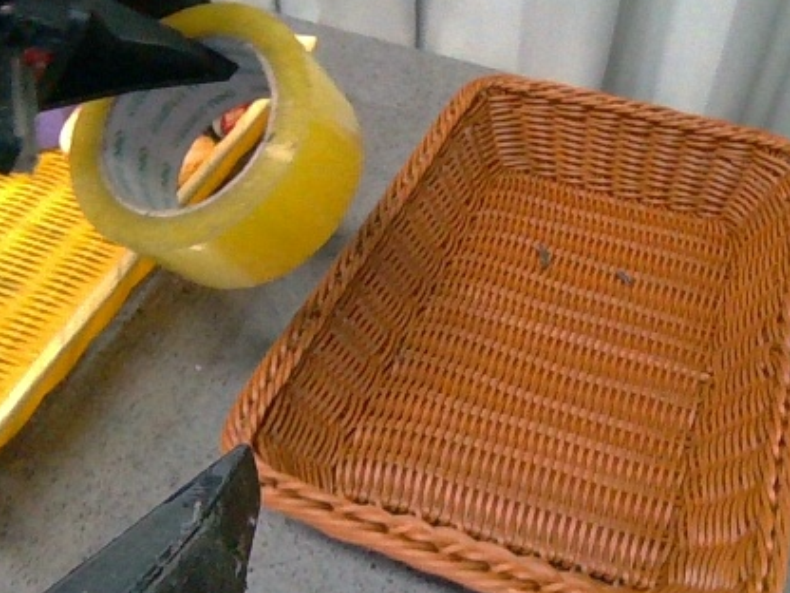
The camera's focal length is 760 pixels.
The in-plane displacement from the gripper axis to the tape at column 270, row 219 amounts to 9.5cm to the left and 5.0cm down.
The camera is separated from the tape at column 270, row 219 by 29.0cm.
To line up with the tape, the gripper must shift left.
